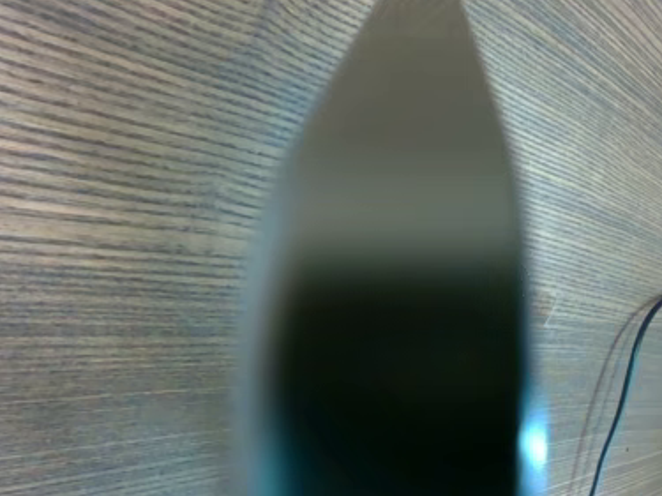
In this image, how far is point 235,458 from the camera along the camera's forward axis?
189mm

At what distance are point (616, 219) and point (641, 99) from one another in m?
0.062

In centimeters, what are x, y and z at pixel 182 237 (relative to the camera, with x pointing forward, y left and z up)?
(15.2, 3.7, 0.3)

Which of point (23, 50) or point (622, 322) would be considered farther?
point (622, 322)

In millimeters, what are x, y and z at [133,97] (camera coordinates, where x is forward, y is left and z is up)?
(133, 43, 33)

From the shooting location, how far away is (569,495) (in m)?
0.374

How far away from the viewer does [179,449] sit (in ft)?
0.575

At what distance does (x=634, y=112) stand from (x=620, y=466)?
299mm

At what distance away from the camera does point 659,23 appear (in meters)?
0.237

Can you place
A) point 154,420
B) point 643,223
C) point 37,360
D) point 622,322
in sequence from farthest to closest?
point 622,322
point 643,223
point 154,420
point 37,360

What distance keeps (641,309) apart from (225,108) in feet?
0.990

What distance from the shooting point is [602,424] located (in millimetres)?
365

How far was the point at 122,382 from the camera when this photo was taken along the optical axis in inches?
6.19

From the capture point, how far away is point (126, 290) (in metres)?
0.149

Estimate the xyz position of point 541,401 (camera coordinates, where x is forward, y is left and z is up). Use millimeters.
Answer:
(300, -115, -84)

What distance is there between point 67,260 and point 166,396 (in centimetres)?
4.9

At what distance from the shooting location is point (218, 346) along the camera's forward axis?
0.557ft

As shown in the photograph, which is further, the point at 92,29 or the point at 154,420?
the point at 154,420

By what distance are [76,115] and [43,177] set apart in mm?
15

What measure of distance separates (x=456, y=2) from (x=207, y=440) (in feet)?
0.503

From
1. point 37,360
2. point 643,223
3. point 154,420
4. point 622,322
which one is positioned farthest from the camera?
point 622,322

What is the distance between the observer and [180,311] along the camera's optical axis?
0.159 meters

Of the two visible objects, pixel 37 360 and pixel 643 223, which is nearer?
pixel 37 360
